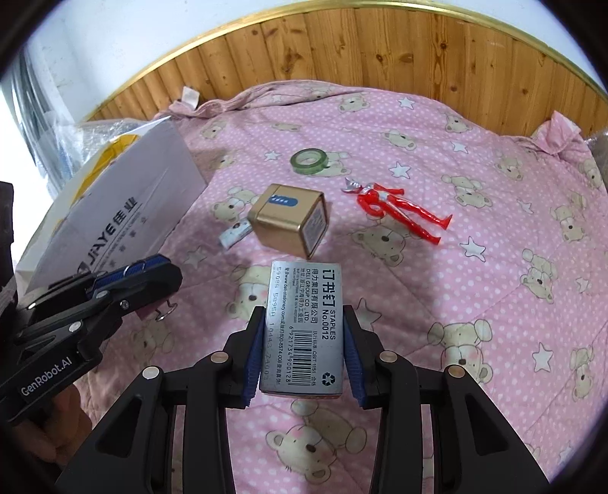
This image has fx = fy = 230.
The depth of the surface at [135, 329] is 197 millimetres.
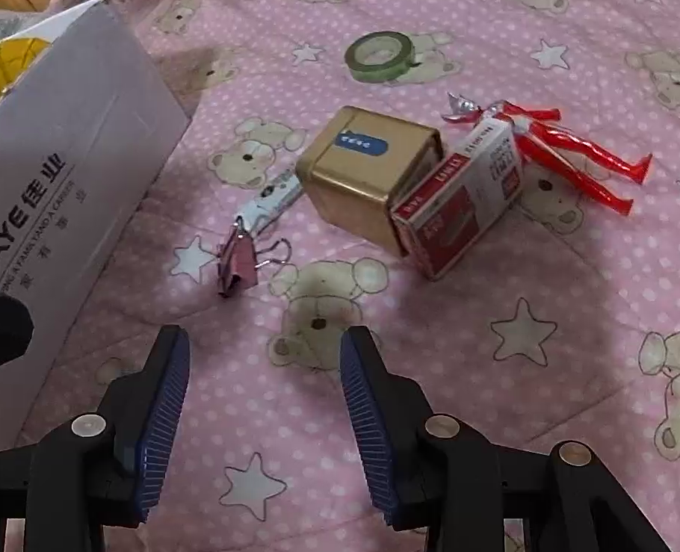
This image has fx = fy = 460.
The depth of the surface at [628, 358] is 162 millimetres.
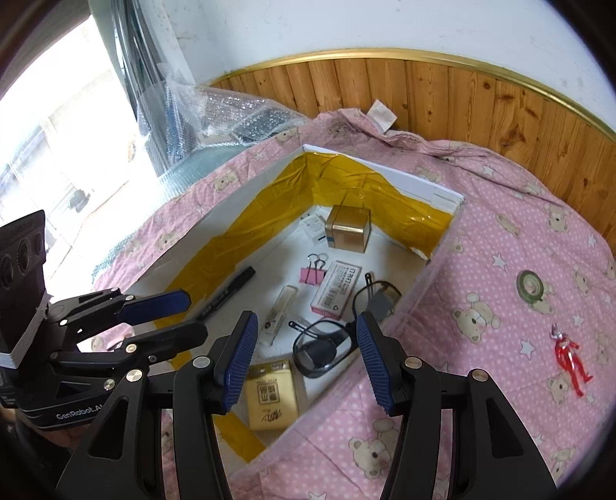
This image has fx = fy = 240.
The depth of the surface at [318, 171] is 326 millimetres.
